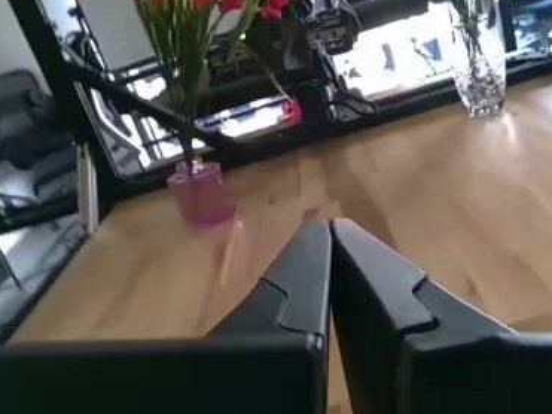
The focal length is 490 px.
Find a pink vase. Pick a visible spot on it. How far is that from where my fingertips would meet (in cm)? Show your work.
Where the fingertips would meet: pixel (338, 238), depth ≈ 10.9 cm
Pink vase: pixel (200, 191), depth ≈ 59.1 cm
Forward = object depth − fingertip depth = 59.1 − 10.9 = 48.2 cm
Right of the fingertips ≈ -12.2 cm
Down from the fingertips ≈ 2.5 cm
Straight-line distance = √(forward² + right² + down²) = √(48.2² + (-12.2)² + 2.5²) = 49.8 cm
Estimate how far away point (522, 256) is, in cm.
37.3
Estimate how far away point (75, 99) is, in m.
0.743
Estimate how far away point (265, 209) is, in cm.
60.1
